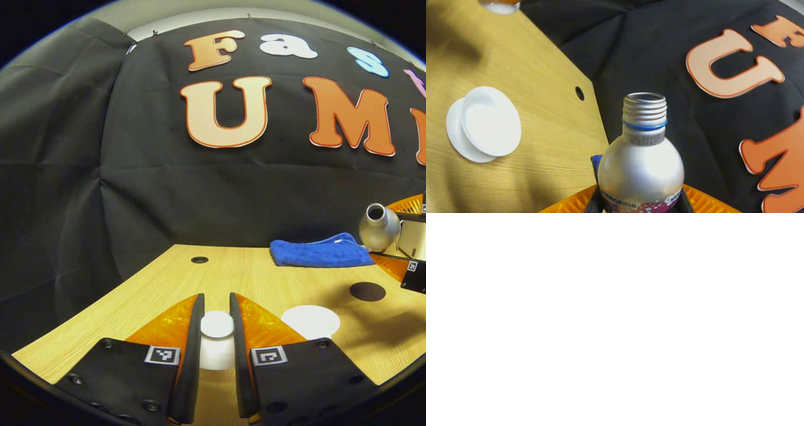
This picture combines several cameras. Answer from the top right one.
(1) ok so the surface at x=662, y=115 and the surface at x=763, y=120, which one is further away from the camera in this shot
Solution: The surface at x=763, y=120
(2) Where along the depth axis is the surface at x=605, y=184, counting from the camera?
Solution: Approx. 0.102 m
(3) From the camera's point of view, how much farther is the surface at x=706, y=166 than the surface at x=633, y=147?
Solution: Approx. 0.277 m
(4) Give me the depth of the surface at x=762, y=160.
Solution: Approx. 0.291 m
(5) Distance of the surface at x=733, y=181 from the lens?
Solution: Approx. 0.317 m
